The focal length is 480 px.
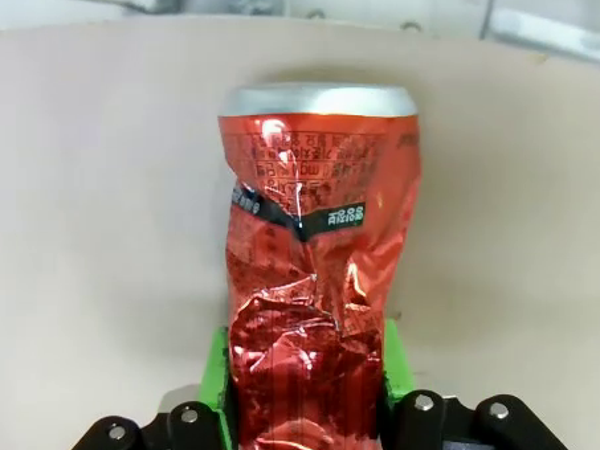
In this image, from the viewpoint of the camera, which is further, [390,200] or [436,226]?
[436,226]

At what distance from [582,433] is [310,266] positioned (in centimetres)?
16.5

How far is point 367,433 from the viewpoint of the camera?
121 millimetres

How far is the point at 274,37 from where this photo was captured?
14.2 centimetres

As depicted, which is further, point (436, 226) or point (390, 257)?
point (436, 226)

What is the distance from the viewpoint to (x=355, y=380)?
11.7cm

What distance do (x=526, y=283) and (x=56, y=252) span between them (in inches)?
6.76

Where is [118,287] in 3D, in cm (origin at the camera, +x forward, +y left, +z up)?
(16.6, 6.6, -2.3)

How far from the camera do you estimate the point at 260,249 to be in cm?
11.4

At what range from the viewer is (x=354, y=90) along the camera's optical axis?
0.351 ft

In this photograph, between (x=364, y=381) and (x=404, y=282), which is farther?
(x=404, y=282)

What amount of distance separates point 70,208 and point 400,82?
0.392 ft

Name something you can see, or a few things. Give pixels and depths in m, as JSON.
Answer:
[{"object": "crumpled red can", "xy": [311, 326], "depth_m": 0.114}]

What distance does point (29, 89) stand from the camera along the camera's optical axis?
0.148 metres

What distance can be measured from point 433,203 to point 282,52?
6.8cm

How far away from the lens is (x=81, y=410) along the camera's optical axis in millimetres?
183

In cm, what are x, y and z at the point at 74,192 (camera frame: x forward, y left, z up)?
(15.7, 7.9, 1.2)

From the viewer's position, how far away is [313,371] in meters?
0.115
